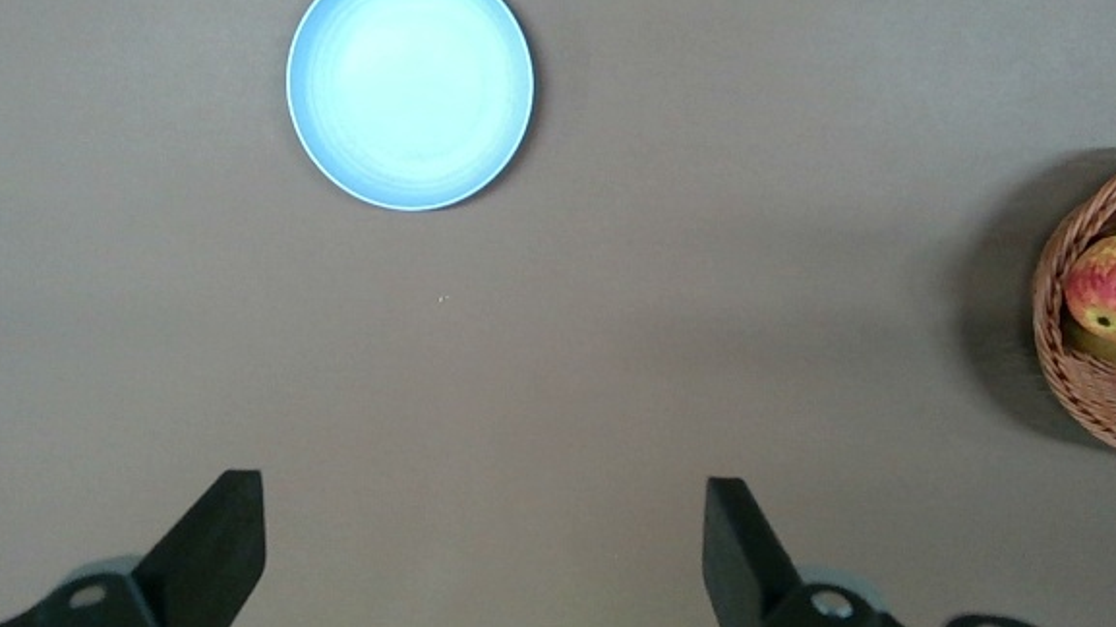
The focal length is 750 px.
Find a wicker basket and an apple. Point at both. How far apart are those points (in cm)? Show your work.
Wicker basket: pixel (1099, 391), depth: about 58.0 cm
Apple: pixel (1103, 285), depth: about 50.3 cm
Gap across the image: about 10.5 cm
Depth gap = 58.0 - 50.3 = 7.7 cm
Distance = sqrt(gap across the image^2 + depth gap^2) = sqrt(10.5^2 + 7.7^2) = 13.0 cm
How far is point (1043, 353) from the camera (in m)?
0.56
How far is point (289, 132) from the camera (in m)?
0.63
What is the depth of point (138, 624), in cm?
9.8
